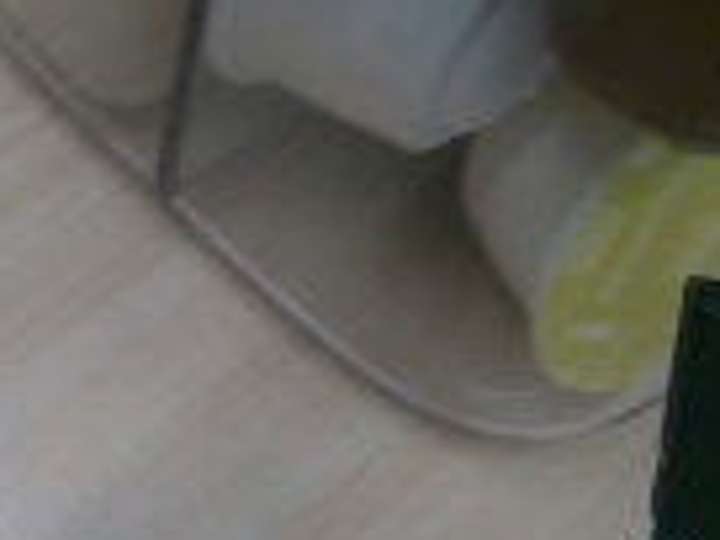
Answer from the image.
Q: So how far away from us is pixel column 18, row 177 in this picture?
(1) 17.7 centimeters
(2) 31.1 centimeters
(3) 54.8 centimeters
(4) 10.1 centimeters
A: 1
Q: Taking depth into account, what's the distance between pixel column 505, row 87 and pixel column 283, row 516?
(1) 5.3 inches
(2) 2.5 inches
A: 2
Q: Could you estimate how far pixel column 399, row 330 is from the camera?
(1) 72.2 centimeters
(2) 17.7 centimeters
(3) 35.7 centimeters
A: 2
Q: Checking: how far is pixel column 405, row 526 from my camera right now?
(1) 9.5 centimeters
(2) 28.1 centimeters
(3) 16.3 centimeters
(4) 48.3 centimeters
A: 3
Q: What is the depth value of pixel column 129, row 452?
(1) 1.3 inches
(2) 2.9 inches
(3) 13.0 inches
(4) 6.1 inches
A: 4
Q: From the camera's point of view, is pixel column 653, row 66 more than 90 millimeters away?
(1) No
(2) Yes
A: 2
